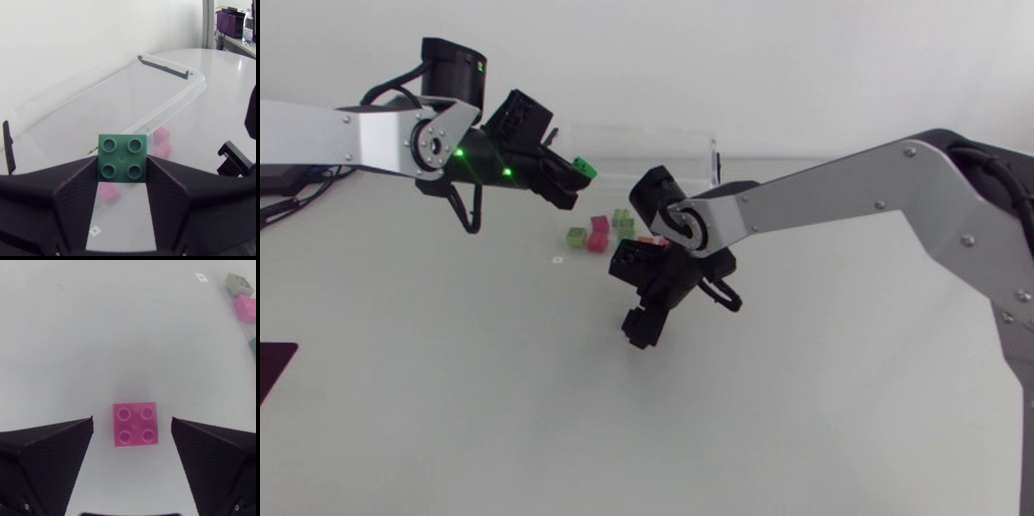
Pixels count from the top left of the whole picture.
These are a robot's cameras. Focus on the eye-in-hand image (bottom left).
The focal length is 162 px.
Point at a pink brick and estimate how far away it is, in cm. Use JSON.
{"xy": [135, 423], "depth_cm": 11.0}
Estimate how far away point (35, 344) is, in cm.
13.7
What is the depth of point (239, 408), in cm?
14.1
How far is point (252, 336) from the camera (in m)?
0.17
